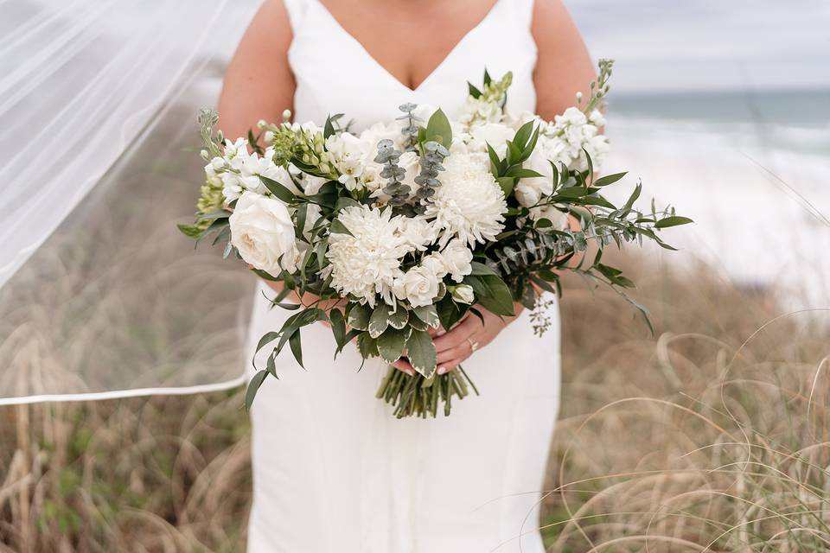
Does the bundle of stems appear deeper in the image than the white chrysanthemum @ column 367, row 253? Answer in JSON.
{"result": true}
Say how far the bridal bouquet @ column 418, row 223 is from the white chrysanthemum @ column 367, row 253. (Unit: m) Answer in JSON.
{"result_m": 0.07}
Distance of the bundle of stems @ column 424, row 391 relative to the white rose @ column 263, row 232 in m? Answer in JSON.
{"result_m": 0.40}
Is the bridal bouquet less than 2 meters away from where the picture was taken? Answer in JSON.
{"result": true}
